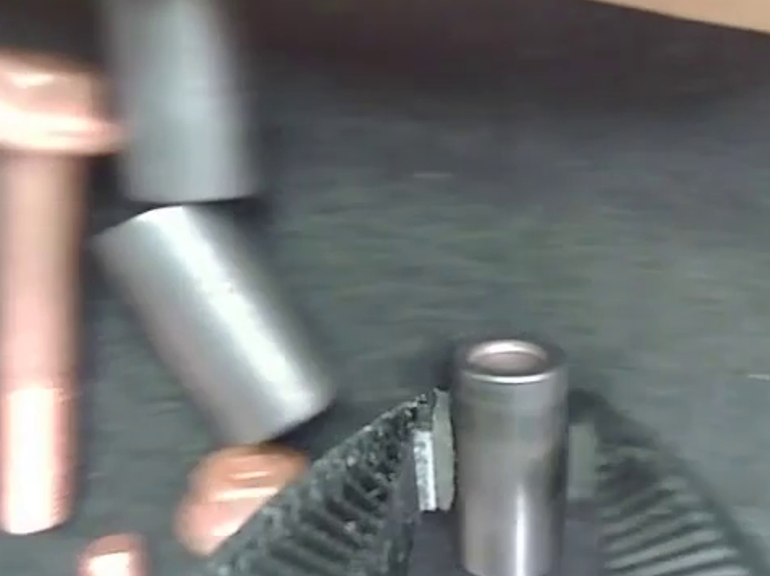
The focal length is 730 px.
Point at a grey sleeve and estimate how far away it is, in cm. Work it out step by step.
Position in the image: (508, 457)
Edges: (458, 461), (564, 461)
Apparent size = 564 - 458 = 106 px
Real size ≈ 1.6 cm
Depth = focal length × real size / apparent size = 730 × 1.6 / 106 = 11.0 cm
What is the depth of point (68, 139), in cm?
10.4
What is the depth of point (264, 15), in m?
0.104
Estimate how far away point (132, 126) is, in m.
0.102
